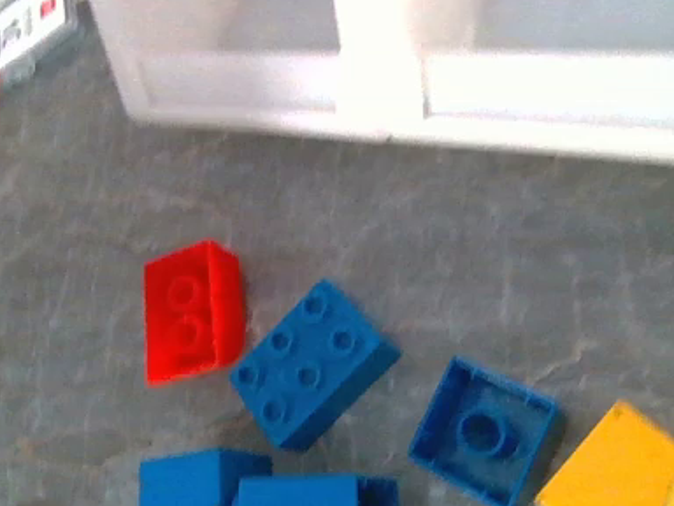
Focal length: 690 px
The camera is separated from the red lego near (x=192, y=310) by 24.9 centimetres.
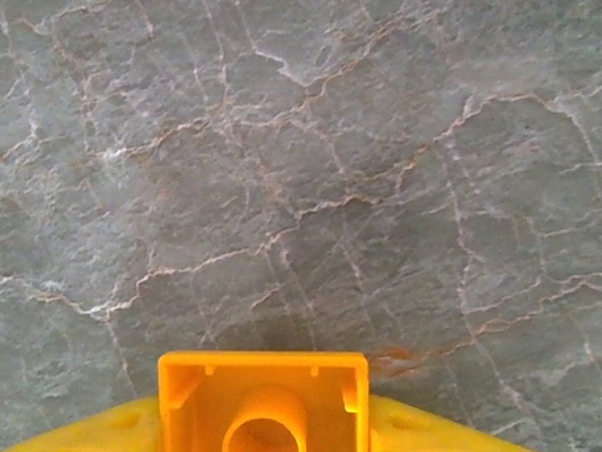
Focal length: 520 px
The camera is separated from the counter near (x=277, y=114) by 10.0 centimetres.
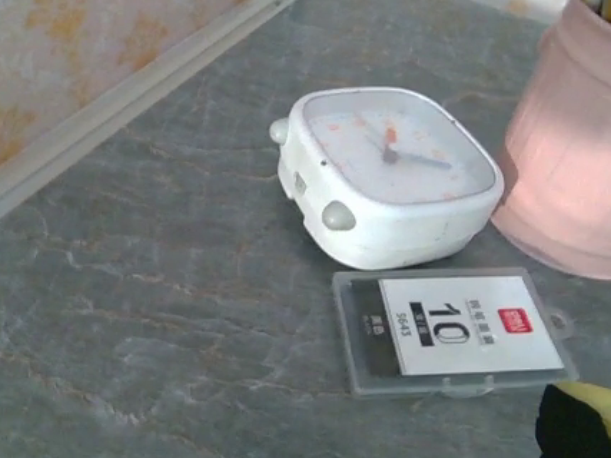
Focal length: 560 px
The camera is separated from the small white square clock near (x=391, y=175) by 26.1 centimetres.
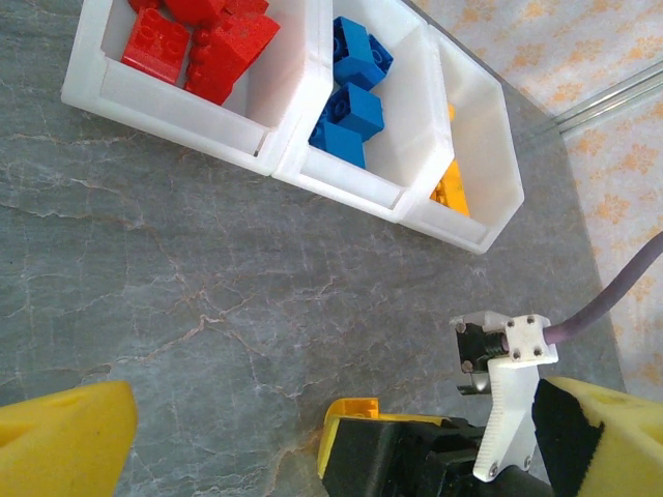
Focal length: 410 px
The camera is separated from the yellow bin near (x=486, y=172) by 41.1 centimetres.
